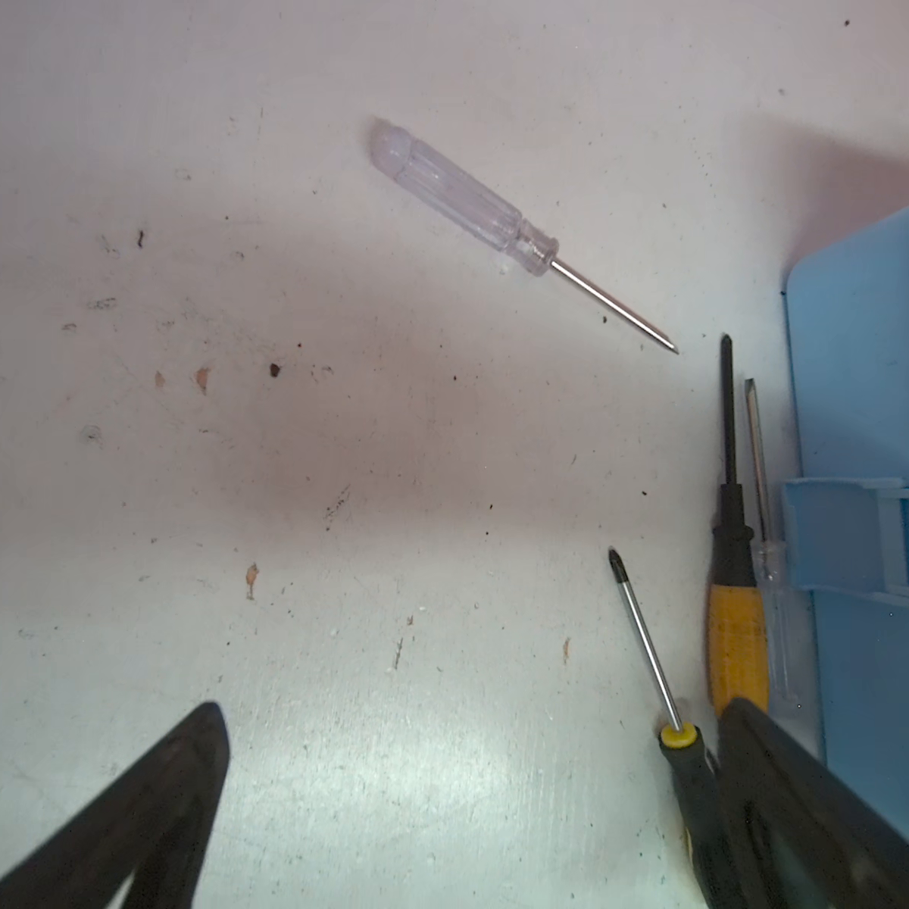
In the camera image, which way should you move to go from the yellow-handled screwdriver at (738, 667) toward the thin screwdriver at (404, 156), right or left?
Options: right | left
left
Explaining to a person looking back at the camera: is the yellow-handled screwdriver at (738, 667) on their right or left relative to the thin screwdriver at (404, 156)?
Options: left | right
left
